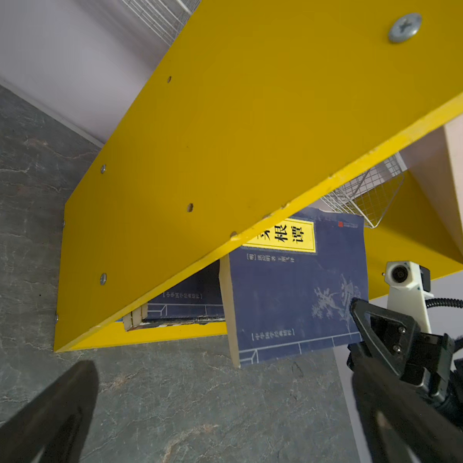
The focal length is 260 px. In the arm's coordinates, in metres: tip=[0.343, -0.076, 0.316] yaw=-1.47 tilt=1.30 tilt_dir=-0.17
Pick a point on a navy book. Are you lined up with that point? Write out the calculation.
Navy book: at (294, 277)
Going straight down, the gripper lands at: (4, 442)
Offset right in the image ~ 0.125 m
Offset up in the image ~ 0.104 m
Image right, in the arm's axes = (cos(yaw), sin(yaw)) = (cos(-1.47), sin(-1.47)) = (0.101, -0.995)
Image up, in the arm's axes = (-sin(yaw), cos(yaw)) = (0.995, 0.101)
Move = offset right * image right + offset up * image up = 0.125 * (0.101, -0.995) + 0.104 * (0.995, 0.101) = (0.116, -0.114) m
New position = tip + move = (0.343, -0.076) + (0.116, -0.114) = (0.459, -0.190) m
Length of the move = sqrt(0.116**2 + (-0.114)**2) = 0.163 m
Lined up (within 0.02 m)? 0.163 >= 0.02, so no
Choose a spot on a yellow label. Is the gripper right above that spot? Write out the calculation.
Yellow label: at (291, 235)
Going straight down, the gripper lands at: (4, 442)
Offset right in the image ~ 0.114 m
Offset up in the image ~ 0.137 m
Image right, in the arm's axes = (cos(yaw), sin(yaw)) = (cos(-1.47), sin(-1.47)) = (0.101, -0.995)
Image up, in the arm's axes = (-sin(yaw), cos(yaw)) = (0.995, 0.101)
Move = offset right * image right + offset up * image up = 0.114 * (0.101, -0.995) + 0.137 * (0.995, 0.101) = (0.148, -0.100) m
New position = tip + move = (0.343, -0.076) + (0.148, -0.100) = (0.491, -0.176) m
Length of the move = sqrt(0.148**2 + (-0.100)**2) = 0.179 m
Lined up (within 0.02 m)? 0.179 >= 0.02, so no
